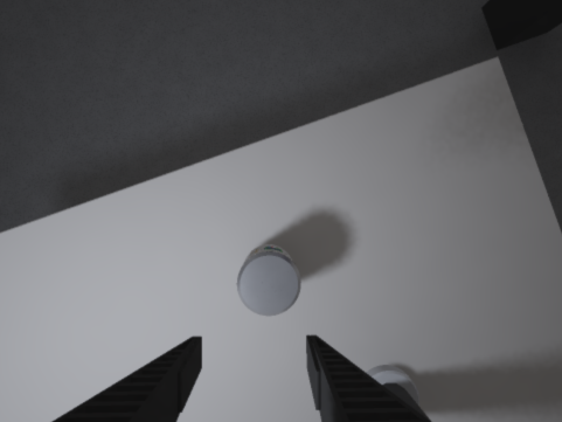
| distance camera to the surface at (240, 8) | 4.1 ft. |
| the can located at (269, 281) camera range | 1.1 ft. |
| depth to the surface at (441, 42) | 4.2 ft. |
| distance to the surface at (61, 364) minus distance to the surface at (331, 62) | -2.7 ft. |
